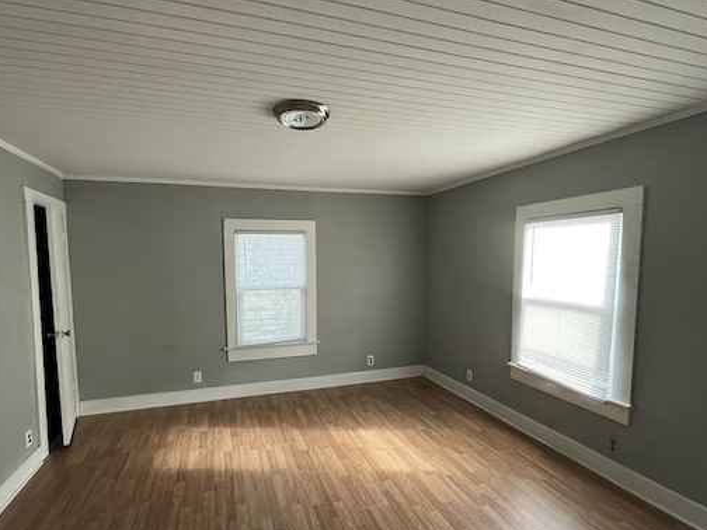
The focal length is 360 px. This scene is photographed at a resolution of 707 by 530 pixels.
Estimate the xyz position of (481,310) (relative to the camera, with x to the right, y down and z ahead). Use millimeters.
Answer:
(1277, 472, 3714)

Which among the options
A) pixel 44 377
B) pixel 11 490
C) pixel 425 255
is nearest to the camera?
pixel 11 490

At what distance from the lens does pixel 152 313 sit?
3.53 meters

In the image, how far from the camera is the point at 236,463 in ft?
8.41

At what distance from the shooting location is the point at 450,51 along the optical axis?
1.46 m

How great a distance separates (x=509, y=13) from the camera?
1253mm

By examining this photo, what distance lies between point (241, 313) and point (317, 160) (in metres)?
1.87

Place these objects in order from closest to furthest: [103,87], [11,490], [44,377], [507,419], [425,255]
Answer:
[103,87] → [11,490] → [44,377] → [507,419] → [425,255]

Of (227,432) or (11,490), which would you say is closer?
(11,490)

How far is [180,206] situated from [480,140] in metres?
2.83

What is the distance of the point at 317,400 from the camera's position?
383cm

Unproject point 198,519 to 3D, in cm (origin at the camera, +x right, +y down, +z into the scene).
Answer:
(-91, 149, 197)

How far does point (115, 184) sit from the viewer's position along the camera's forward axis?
11.2 feet

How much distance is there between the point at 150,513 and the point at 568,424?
2953mm

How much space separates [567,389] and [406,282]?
2175 mm

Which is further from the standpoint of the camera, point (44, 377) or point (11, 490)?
point (44, 377)

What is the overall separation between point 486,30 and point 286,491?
2.63m

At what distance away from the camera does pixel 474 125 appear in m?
2.31

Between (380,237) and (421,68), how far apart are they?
2921 millimetres

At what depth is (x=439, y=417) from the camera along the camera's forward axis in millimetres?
3462

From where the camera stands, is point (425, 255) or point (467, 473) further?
point (425, 255)

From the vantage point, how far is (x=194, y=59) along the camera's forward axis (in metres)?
1.43

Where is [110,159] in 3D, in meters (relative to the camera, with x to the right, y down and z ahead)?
(-1.92, -0.83, 2.79)
